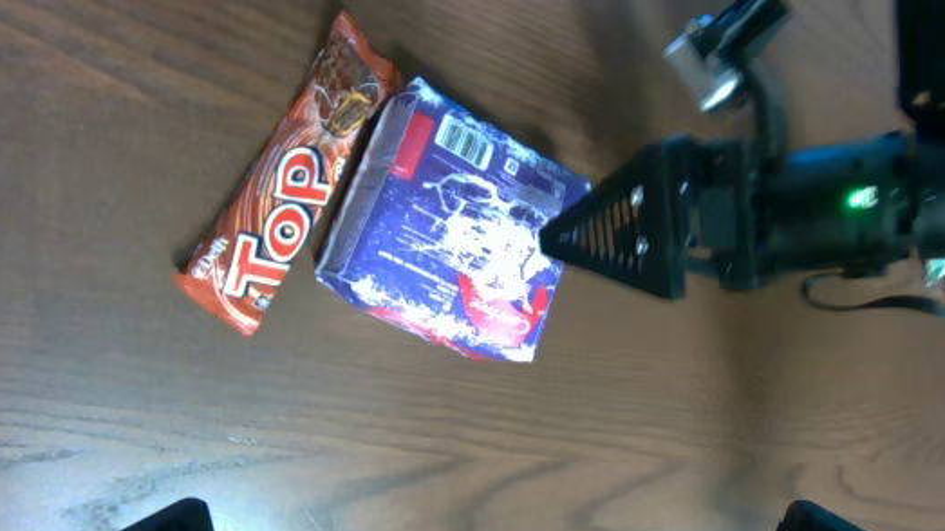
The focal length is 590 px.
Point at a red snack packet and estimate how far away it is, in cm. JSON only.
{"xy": [232, 273], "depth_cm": 30.1}
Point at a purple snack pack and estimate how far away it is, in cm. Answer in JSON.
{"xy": [434, 260], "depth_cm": 31.5}
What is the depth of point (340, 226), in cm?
31.3
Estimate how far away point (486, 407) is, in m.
0.397
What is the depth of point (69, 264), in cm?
28.8
